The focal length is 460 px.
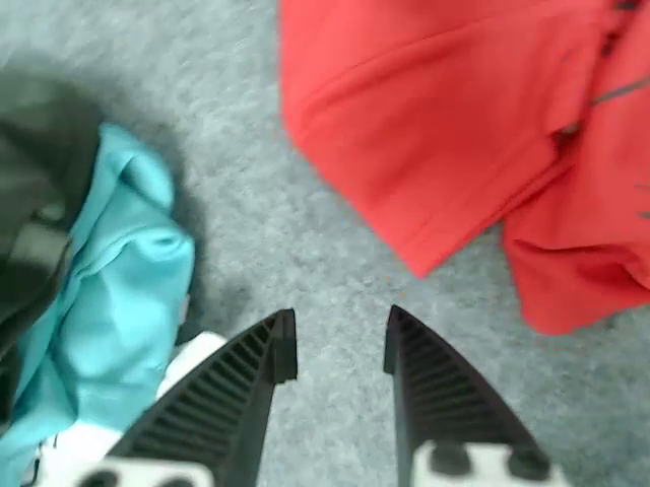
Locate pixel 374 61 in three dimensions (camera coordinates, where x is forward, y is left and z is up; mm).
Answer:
(193, -21, 77)

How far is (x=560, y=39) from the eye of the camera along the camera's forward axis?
0.173 meters

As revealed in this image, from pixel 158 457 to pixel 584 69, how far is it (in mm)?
182

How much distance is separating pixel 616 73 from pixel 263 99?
0.145m

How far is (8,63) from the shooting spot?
9.62 inches

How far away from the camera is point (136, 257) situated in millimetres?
207

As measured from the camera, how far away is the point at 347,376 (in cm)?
22.4

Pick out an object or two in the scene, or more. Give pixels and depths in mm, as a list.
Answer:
- dark shirt [36, 203]: 164 mm
- turquoise shirt [107, 294]: 204 mm
- red shirt [457, 132]: 194 mm

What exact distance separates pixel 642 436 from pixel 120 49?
308mm

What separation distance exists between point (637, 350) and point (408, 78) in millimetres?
155

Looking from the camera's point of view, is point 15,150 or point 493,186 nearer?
point 15,150

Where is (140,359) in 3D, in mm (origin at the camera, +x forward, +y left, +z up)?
(195, 77, -49)

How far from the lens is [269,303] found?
228mm

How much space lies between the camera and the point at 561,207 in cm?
17.5

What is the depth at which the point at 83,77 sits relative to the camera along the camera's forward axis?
0.777 ft

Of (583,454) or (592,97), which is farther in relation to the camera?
(583,454)

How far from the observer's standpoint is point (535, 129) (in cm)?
18.4
